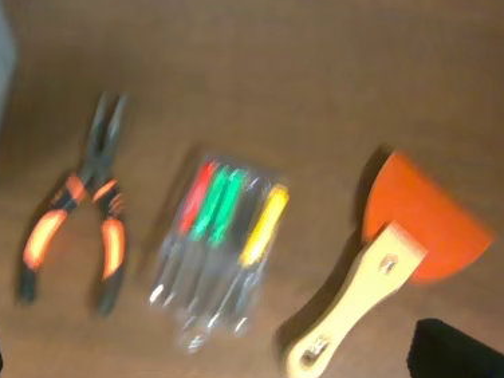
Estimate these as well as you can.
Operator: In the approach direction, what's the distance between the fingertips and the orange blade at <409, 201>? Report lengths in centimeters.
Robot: 22.1 centimetres
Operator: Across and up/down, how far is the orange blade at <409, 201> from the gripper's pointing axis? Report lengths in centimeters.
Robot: 15.6 centimetres to the right; 7.9 centimetres down
